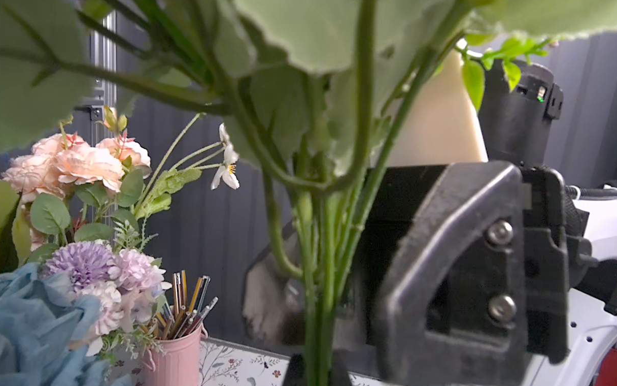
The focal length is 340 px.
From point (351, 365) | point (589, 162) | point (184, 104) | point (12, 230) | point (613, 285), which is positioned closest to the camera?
point (184, 104)

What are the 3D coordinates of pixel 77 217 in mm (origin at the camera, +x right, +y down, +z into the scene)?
(-287, 28, 431)

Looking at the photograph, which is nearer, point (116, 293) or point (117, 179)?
point (116, 293)

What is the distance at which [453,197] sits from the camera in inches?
3.92

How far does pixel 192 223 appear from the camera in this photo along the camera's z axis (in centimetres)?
76.0

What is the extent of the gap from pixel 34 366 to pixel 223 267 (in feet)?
2.13

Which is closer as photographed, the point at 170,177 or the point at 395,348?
the point at 395,348

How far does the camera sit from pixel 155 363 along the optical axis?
1.846ft

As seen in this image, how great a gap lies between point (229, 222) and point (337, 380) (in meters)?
0.68

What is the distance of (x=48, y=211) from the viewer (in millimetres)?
392

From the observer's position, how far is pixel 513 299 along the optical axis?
108mm

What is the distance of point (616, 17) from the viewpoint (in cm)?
5.5

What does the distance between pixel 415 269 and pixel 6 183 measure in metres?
0.38

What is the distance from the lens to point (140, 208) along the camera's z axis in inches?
17.63

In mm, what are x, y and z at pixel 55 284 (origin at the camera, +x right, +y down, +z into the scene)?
(-136, 46, 188)

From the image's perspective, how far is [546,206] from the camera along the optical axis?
0.414ft

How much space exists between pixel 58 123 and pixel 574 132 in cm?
74.0

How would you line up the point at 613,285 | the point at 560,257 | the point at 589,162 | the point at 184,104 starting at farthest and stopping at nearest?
the point at 589,162, the point at 613,285, the point at 560,257, the point at 184,104

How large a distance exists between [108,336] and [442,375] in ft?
1.23

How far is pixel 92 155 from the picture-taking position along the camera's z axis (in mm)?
407

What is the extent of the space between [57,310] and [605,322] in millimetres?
496

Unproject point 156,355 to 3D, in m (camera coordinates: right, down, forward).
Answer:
(-0.242, 0.241, 0.559)
